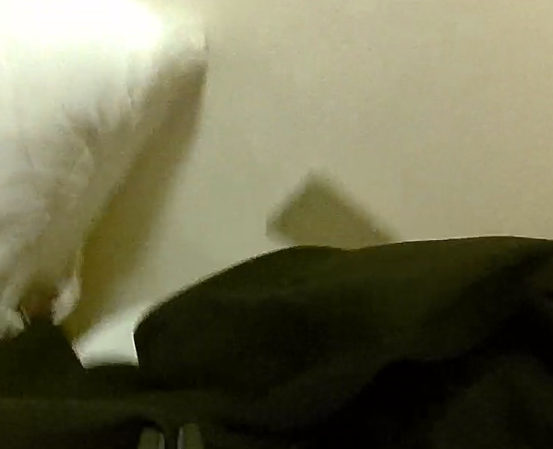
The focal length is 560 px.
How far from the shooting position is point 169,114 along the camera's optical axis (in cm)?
54.5

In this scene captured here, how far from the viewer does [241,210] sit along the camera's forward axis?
1.972ft

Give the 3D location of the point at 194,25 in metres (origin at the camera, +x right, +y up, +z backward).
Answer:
(-0.071, 0.190, -0.499)

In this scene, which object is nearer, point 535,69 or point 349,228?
point 535,69

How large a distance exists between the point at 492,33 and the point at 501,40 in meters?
0.012

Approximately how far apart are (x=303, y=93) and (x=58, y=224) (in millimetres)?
262

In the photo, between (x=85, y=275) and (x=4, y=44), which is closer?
(x=4, y=44)

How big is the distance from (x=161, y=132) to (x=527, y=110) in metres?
0.382

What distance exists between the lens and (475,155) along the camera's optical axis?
22.11 inches

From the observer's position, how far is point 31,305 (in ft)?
1.621

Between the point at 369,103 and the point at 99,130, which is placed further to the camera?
the point at 369,103

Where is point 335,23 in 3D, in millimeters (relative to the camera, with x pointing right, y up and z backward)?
(60, 189, -500)

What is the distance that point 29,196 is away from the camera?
0.394 metres

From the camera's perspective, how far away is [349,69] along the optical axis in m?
0.522

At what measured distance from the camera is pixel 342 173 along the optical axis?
577 millimetres

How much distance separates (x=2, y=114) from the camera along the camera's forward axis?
357 millimetres

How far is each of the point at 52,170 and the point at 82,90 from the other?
67 mm

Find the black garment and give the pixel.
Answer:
(373, 392)
